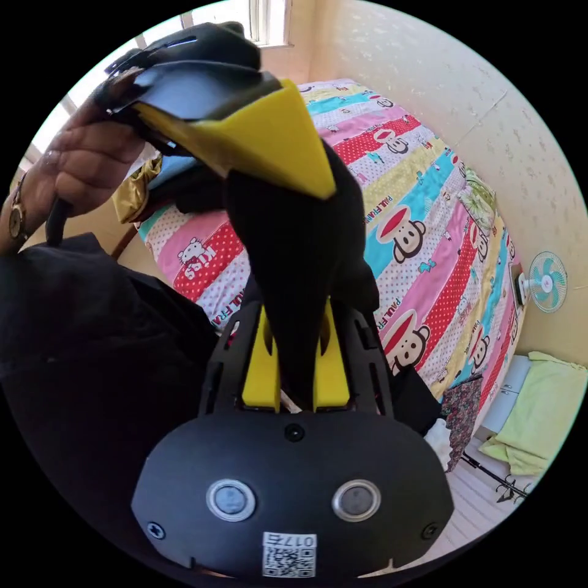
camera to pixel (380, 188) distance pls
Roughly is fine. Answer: Pixel (380, 188) sits about 0.47 m away.
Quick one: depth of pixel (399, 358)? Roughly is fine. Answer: I'd say 0.42 m.
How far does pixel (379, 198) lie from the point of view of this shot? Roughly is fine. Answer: It's about 0.46 m away.
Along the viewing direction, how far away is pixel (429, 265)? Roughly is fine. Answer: Pixel (429, 265) sits about 0.45 m away.
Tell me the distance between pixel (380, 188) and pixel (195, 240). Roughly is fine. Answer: Estimated: 0.62 m.
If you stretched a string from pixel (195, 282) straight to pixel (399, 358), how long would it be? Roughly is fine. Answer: roughly 0.61 m
